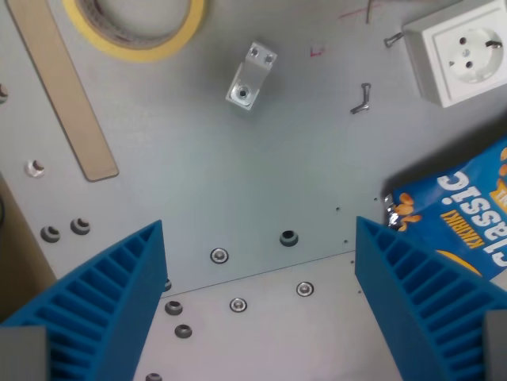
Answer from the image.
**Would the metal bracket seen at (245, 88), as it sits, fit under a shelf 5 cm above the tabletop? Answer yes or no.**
Yes

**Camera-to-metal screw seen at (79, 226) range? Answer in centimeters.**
46 cm

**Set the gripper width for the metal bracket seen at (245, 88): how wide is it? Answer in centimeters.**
2 cm

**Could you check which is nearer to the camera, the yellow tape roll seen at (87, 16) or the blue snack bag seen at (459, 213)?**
The yellow tape roll

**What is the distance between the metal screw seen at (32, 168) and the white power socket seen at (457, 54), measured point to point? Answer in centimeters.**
37 cm

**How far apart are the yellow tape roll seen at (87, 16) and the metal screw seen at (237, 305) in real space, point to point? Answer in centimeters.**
30 cm

